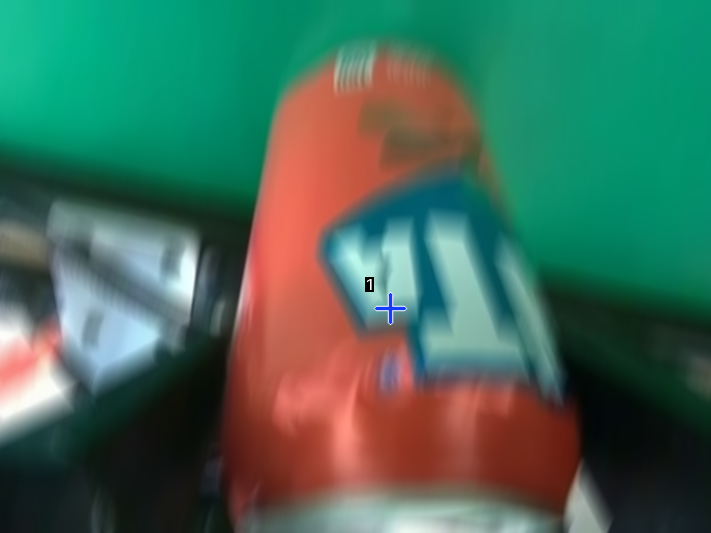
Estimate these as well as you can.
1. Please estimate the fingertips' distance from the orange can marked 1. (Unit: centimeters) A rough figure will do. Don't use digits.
three centimetres
